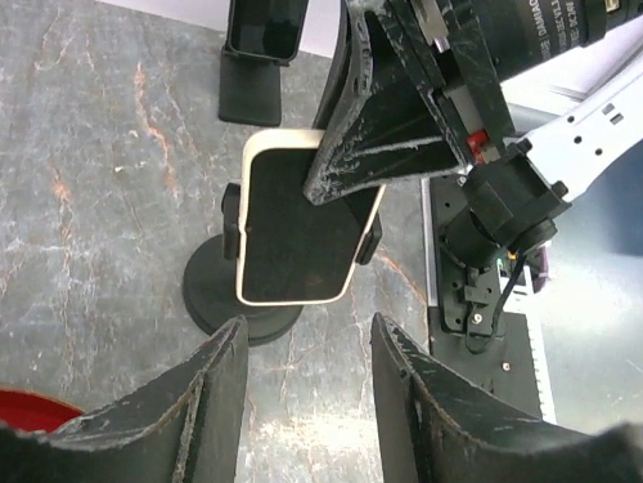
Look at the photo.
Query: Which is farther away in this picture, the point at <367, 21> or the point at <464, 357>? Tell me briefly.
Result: The point at <464, 357>, by depth.
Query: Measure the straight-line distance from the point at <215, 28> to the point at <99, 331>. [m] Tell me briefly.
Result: ~0.400 m
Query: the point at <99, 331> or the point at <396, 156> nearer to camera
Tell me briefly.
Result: The point at <396, 156>, I think.
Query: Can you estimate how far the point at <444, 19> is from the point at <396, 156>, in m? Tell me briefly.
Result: Looks like 0.088 m.
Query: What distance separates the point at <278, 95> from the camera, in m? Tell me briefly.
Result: I'd say 0.588 m.
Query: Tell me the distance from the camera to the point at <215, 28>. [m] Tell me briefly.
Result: 0.625 m.
